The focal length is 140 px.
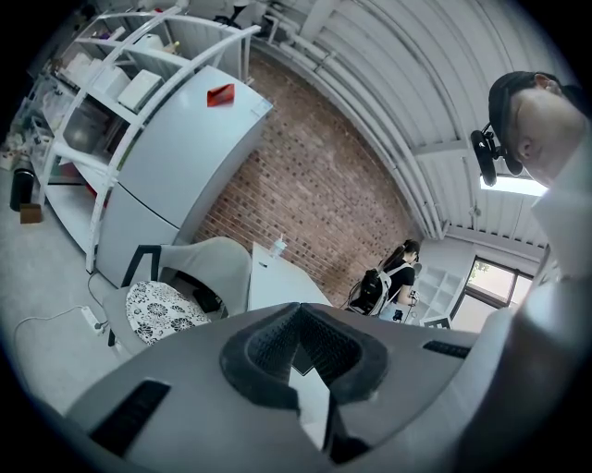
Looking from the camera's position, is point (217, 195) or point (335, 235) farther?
point (335, 235)

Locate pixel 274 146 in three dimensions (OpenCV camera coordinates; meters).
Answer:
(-0.227, -0.856, 1.198)

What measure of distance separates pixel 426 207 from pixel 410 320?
1.86m

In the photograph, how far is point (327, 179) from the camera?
145.5cm

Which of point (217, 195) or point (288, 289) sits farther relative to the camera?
point (217, 195)

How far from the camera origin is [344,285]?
6.105 ft

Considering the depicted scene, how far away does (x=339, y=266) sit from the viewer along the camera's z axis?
1.75 metres

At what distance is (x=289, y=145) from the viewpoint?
4.070ft

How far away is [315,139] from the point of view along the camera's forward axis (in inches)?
51.56

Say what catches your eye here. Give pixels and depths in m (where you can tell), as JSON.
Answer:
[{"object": "red brick wall", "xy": [314, 185], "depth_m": 1.419}, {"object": "backpack", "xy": [383, 282]}, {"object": "tall white refrigerator", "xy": [176, 157], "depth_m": 0.505}]

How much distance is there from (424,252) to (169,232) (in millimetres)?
3771

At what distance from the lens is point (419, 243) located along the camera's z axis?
2419 mm

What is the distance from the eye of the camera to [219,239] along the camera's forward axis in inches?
25.72

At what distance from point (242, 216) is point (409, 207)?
8.564 feet

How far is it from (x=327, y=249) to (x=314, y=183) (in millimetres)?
783

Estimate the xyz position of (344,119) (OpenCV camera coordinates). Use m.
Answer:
(0.563, -1.405, 1.358)

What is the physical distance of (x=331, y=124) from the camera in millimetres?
1324

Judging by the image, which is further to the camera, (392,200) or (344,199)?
(392,200)
